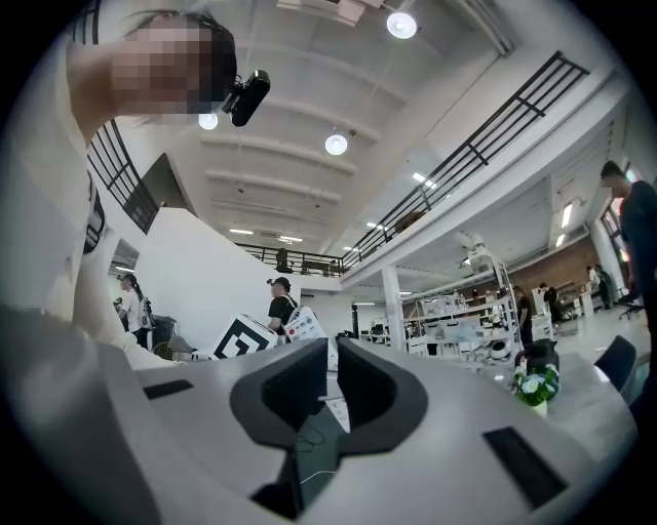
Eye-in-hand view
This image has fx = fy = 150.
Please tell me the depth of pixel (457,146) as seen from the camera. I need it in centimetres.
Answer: 218.4 cm
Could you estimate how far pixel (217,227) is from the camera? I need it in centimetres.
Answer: 777.3 cm
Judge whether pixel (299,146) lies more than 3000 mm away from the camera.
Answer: Yes
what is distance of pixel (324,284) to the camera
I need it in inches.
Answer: 237.5 in
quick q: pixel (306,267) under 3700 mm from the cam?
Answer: No
